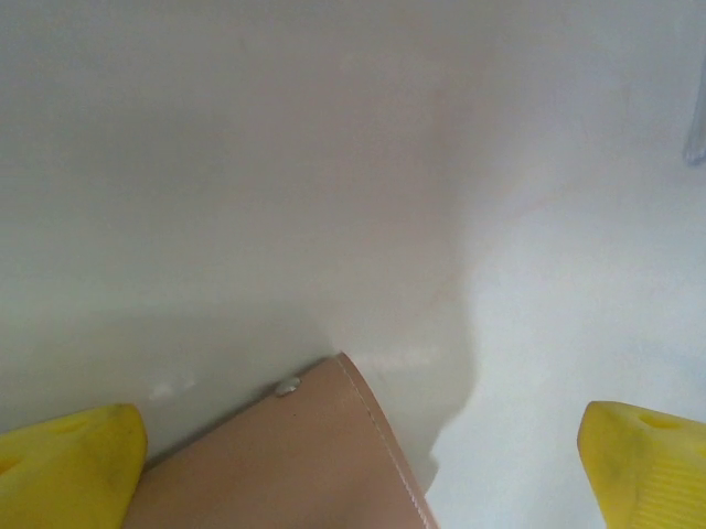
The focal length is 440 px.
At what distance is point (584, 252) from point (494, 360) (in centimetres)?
4.8

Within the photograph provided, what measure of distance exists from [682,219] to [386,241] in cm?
12.6

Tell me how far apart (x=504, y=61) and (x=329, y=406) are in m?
0.101

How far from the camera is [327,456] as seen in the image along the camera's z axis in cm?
9.5

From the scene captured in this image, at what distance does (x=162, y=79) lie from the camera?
0.087 m

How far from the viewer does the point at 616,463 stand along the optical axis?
81 mm

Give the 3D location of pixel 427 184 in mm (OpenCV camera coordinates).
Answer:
(20, -21, 116)

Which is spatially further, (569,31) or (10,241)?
(569,31)

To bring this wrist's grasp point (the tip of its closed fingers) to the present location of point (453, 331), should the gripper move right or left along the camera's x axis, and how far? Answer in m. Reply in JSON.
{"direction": "right", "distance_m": 0.029}

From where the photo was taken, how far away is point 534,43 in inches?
4.70

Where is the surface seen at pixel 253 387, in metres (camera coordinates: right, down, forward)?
(-0.026, 0.031, 0.110)

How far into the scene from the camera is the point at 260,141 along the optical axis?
0.097 m

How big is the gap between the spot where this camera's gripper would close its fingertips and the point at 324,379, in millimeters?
19

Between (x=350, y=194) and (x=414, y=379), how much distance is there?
0.059 metres

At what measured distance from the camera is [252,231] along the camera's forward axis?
10.1 centimetres

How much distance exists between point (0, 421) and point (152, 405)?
2.9cm

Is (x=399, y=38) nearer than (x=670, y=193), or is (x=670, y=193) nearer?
(x=399, y=38)

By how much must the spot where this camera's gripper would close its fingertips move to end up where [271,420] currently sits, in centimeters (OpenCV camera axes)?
(-2.0, 0.1, 0.6)

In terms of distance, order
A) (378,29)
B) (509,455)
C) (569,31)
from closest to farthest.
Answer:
(378,29) → (569,31) → (509,455)

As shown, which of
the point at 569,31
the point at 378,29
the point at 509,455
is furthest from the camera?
the point at 509,455

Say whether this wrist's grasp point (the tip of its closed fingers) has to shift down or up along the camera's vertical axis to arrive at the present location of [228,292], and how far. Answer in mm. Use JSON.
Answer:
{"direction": "up", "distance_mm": 28}

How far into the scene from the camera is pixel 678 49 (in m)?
0.142

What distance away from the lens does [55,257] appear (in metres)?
0.087

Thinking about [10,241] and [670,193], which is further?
[670,193]

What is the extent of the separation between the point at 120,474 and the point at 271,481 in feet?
0.099

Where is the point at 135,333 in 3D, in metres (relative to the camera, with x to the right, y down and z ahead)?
(-0.049, 0.015, 0.096)

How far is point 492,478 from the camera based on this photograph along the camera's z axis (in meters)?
0.154
